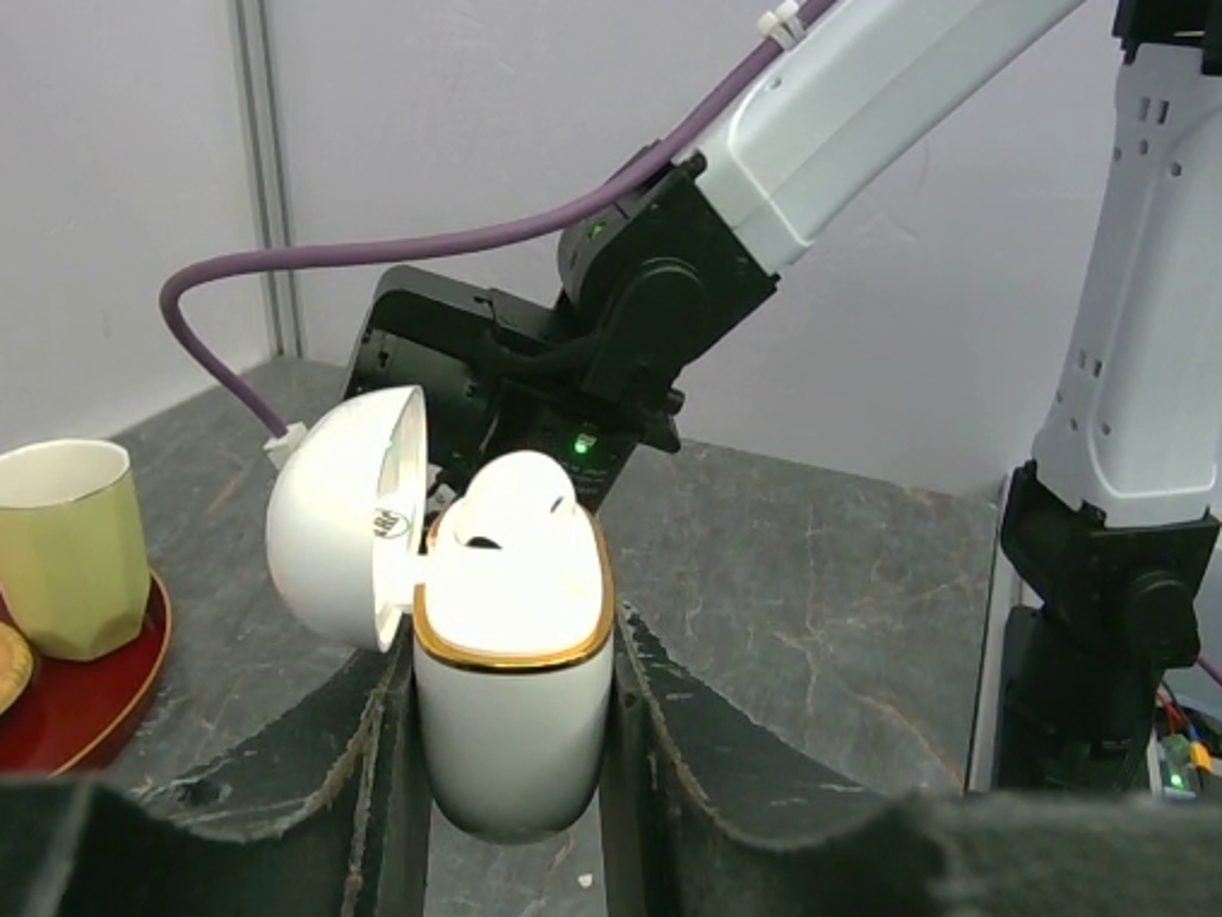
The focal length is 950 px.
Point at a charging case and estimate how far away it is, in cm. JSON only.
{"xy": [503, 595], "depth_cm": 10.6}
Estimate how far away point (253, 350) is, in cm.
100.6
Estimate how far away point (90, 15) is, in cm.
74.6
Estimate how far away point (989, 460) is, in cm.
76.3
